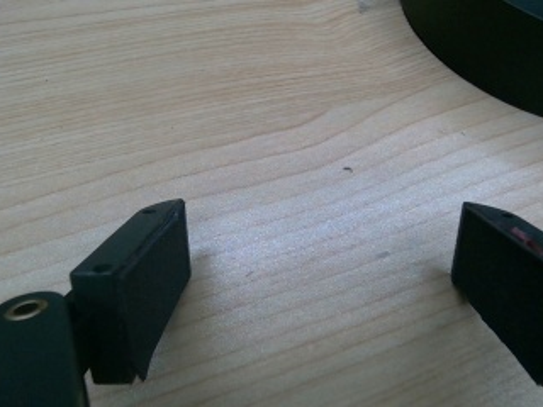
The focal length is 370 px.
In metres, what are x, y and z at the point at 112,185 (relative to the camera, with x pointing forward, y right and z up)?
(0.119, -0.050, 0.006)

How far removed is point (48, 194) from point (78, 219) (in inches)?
0.59

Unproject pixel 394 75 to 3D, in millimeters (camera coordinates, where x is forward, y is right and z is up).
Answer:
(139, 47, 49)

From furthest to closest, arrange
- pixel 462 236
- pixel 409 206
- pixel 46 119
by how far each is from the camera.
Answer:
pixel 46 119, pixel 409 206, pixel 462 236

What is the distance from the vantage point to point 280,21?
156mm

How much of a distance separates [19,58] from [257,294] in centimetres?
13.4

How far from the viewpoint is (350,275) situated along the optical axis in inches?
4.01

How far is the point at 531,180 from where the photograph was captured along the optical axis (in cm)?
11.5

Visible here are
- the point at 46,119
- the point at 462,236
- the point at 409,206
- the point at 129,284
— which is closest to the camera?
the point at 129,284

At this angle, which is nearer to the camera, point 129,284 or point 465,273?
point 129,284

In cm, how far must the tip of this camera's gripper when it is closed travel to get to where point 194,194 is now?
4.0

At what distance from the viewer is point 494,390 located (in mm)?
87

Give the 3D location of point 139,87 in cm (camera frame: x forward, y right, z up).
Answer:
(13.9, -4.9, 4.3)

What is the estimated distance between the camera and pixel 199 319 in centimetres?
9.8

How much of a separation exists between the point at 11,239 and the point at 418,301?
0.118m

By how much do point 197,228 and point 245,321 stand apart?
0.031m

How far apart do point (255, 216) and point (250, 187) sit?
1.0cm

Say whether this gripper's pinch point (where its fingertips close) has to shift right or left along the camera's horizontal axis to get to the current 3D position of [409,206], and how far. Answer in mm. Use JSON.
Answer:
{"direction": "right", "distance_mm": 28}

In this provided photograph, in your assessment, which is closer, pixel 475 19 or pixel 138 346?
pixel 138 346

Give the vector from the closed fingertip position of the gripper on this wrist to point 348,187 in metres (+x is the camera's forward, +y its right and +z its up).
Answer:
(0.003, 0.010, 0.013)

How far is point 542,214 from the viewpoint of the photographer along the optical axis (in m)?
0.109

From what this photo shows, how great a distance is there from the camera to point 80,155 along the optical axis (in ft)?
0.410

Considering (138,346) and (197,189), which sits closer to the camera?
(138,346)

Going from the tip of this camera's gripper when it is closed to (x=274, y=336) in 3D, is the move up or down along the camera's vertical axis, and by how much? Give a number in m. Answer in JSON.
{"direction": "down", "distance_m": 0.027}

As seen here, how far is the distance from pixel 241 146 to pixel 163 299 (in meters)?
0.063

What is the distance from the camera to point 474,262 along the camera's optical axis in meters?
0.081

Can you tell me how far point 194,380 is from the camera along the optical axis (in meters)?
0.091
